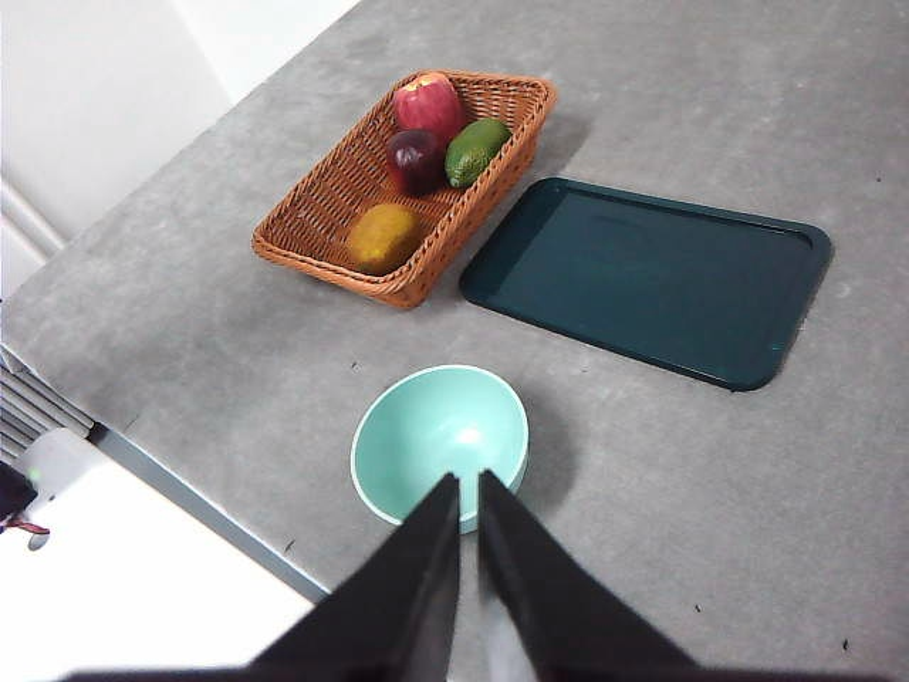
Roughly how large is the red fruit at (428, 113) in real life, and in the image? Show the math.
True size ~ 7.0 cm
Endpoints: (413, 81), (443, 142)
Apparent size = sqrt((443 - 413)**2 + (142 - 81)**2) = 68 px
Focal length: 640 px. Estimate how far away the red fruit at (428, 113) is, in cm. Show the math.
Depth = focal length * true size / apparent size = 640 * 7.0 / 68 = 65.9 cm
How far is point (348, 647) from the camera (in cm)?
6.9
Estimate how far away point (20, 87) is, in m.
1.252
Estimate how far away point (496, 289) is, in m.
0.554
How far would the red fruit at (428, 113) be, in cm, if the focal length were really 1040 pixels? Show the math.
Depth = focal length * true size / apparent size = 1040 * 7.0 / 68 = 107.1 cm
